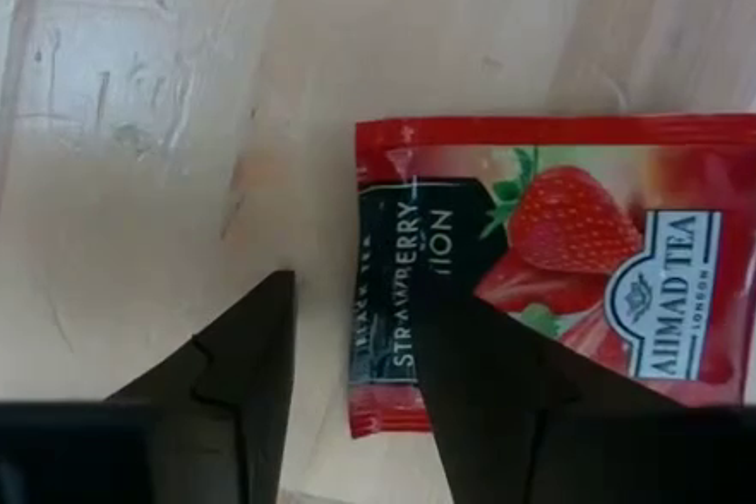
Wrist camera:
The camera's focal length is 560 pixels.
Prompt: For alignment with the red tea sachet located at (559, 268), is a rightward move of the end effector required?
Response: yes

